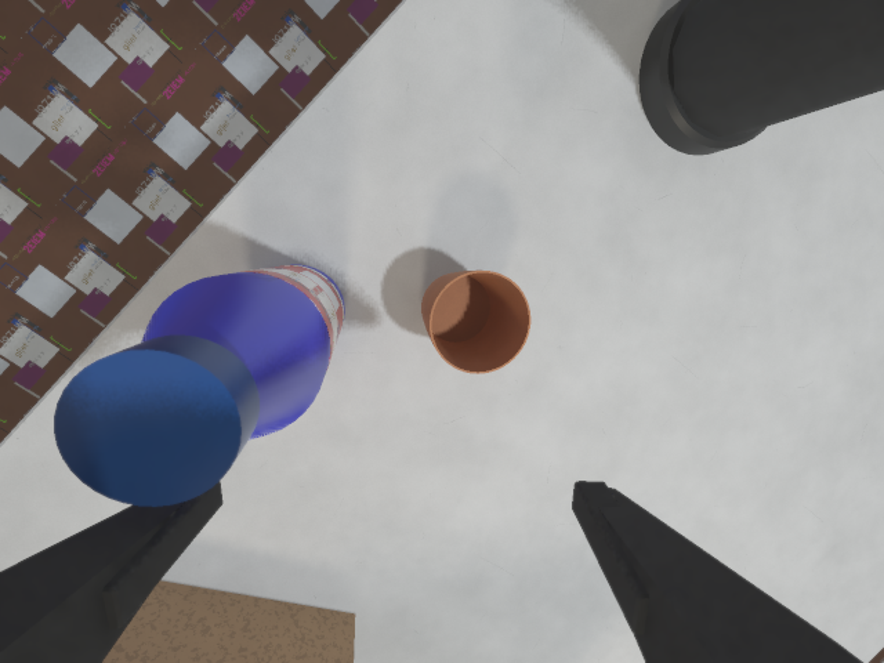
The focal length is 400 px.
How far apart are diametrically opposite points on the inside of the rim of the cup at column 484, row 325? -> approx. 2 in
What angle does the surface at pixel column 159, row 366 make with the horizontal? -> approx. 0°
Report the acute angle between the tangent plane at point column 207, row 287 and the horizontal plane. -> approx. 69°
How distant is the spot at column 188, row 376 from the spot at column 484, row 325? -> approx. 7 in
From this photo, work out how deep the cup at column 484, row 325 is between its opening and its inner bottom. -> approx. 2 in
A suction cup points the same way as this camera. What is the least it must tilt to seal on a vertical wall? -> approx. 75°
